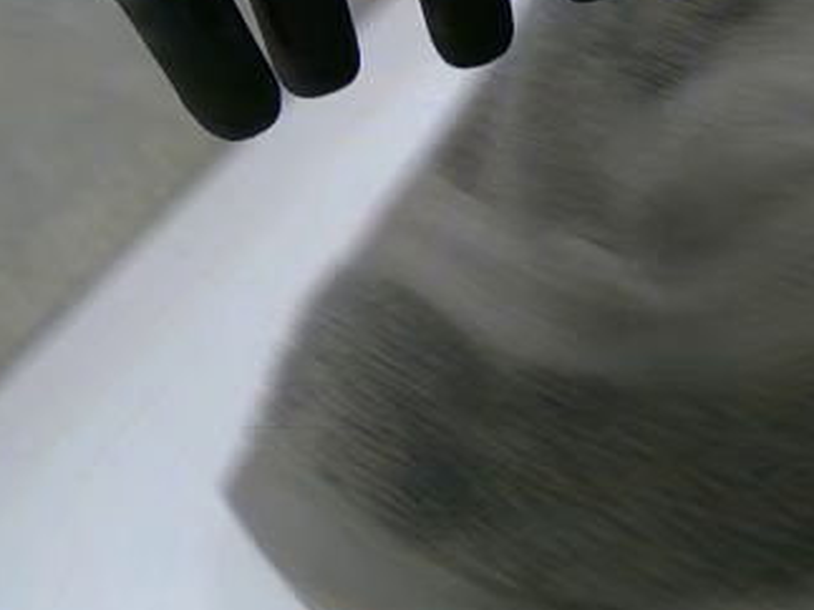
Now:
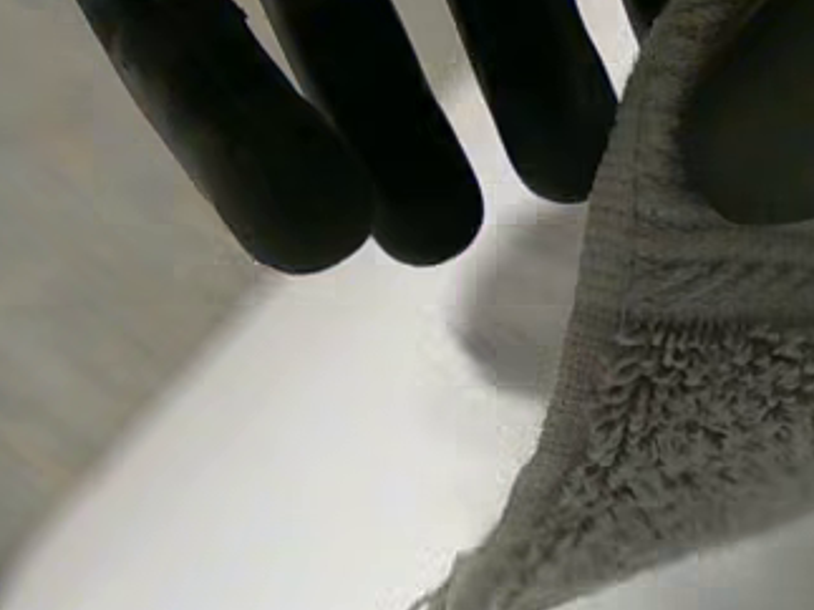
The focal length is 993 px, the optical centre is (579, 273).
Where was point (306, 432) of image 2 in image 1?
out of view
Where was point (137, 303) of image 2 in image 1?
out of view
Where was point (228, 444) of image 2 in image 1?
out of view
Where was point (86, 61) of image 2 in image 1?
out of view
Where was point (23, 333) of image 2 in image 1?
out of view
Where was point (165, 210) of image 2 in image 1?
out of view
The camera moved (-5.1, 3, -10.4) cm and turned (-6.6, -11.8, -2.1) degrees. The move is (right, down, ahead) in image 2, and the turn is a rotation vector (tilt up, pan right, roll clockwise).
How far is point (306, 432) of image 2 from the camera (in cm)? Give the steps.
Match in image 1: out of view, so can't triangulate
Estimated depth: about 51.2 cm
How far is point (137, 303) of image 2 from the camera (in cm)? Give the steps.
Match in image 1: out of view, so can't triangulate
Estimated depth: about 63.9 cm
